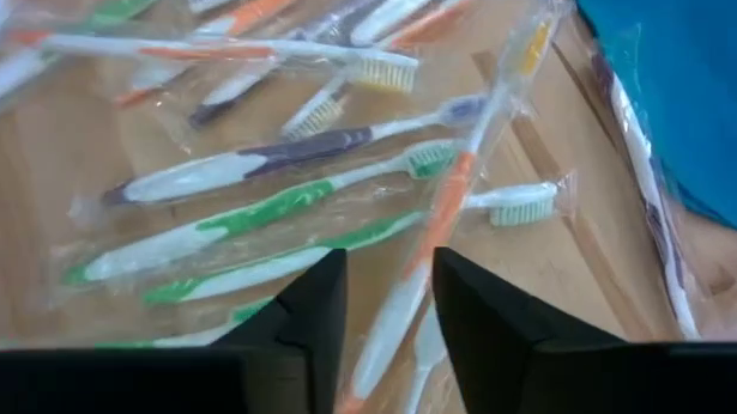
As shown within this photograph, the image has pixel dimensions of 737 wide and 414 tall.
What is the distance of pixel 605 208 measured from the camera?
0.187m

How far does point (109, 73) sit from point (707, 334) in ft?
0.992

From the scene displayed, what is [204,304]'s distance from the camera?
0.165 metres

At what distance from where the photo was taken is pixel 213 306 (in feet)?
0.540

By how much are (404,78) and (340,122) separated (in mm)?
36

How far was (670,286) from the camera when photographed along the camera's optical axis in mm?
176

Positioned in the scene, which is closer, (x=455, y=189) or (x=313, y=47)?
(x=455, y=189)

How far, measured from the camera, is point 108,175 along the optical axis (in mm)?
175

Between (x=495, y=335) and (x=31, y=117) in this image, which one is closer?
(x=495, y=335)

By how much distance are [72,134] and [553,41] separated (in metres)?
0.245

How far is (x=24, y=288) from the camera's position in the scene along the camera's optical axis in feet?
0.534

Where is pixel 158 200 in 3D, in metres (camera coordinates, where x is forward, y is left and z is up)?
(0.170, 0.093, 0.003)

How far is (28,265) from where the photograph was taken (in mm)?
165

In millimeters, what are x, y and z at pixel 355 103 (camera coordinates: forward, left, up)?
(184, 6, 49)

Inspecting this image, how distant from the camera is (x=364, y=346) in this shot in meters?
0.166

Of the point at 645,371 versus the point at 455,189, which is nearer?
the point at 645,371

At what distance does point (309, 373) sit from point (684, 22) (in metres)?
0.264
